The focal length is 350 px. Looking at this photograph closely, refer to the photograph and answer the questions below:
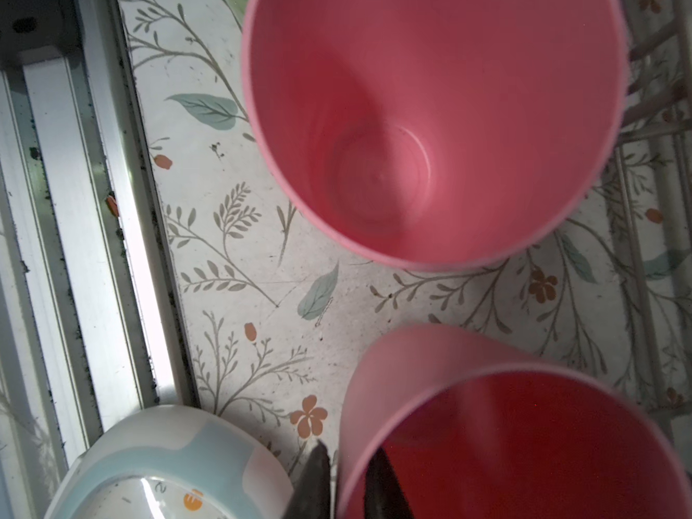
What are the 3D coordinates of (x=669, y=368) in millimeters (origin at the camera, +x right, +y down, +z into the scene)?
(167, 52, 179)

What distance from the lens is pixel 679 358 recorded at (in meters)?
0.18

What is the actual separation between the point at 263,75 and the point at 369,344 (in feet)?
0.41

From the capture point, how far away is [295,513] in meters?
0.07

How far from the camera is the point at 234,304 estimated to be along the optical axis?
17.3 centimetres

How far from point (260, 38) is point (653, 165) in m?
0.20

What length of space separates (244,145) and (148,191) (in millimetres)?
52

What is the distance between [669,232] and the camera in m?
0.18

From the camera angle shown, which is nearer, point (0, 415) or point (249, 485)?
point (249, 485)

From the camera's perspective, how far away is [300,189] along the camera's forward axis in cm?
7.7

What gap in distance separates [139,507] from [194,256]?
0.10 metres

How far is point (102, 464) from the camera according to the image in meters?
0.14

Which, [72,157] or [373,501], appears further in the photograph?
[72,157]

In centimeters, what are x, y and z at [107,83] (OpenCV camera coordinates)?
(-11.6, -8.0, 17.2)

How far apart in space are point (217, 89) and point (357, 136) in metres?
0.07

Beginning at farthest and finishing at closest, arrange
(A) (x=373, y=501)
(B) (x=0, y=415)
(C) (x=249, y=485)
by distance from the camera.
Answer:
1. (B) (x=0, y=415)
2. (C) (x=249, y=485)
3. (A) (x=373, y=501)

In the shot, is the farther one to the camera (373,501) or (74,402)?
(74,402)

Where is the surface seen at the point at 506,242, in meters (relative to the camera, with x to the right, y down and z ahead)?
(0.035, -0.003, 0.076)

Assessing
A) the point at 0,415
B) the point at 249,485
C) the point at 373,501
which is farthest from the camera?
the point at 0,415

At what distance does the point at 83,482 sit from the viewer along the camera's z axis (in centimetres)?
13.6

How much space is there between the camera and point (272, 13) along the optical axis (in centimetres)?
7.8

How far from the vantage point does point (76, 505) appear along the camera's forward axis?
0.445 ft

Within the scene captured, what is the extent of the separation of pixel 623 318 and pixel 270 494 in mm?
188
